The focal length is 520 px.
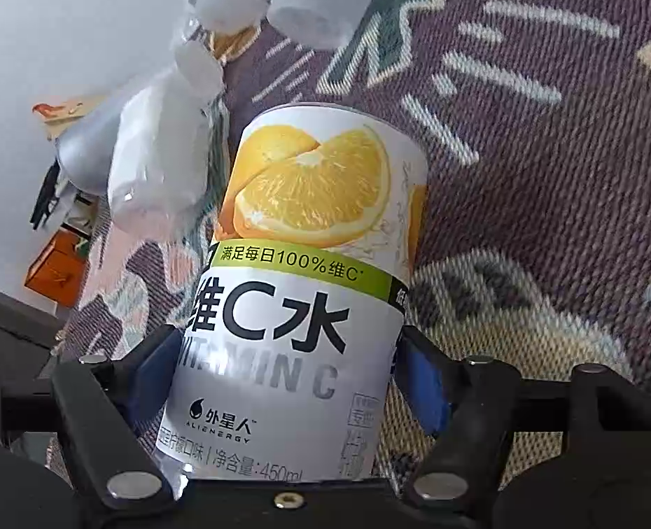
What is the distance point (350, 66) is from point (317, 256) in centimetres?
19.9

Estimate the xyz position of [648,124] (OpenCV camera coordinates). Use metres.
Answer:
(0.107, -0.043, 0.144)

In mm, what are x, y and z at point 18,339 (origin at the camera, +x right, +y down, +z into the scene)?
(-1661, 448, 2497)

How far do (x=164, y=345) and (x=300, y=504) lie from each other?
7.3cm

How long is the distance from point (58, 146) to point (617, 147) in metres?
0.480

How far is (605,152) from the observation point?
15.5 cm

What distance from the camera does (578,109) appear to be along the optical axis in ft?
0.552

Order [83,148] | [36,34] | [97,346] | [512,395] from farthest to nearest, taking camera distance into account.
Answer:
[36,34] > [83,148] > [97,346] > [512,395]

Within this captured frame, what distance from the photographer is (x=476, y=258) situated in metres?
0.180

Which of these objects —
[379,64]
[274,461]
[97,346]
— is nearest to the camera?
[274,461]

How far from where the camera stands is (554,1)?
7.53 inches

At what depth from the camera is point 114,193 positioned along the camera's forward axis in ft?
1.035

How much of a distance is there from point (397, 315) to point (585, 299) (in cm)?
6.3

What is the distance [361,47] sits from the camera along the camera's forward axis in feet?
0.926

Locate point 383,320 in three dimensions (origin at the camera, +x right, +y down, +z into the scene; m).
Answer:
(0.014, 0.013, 0.123)

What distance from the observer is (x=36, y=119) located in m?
1.827

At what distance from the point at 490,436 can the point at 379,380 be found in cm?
5.2

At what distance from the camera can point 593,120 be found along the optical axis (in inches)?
6.39

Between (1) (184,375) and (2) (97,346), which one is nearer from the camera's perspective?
(1) (184,375)

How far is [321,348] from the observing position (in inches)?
4.54

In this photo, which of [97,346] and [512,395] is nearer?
[512,395]

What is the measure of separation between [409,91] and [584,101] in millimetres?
97

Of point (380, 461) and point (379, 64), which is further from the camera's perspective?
point (379, 64)
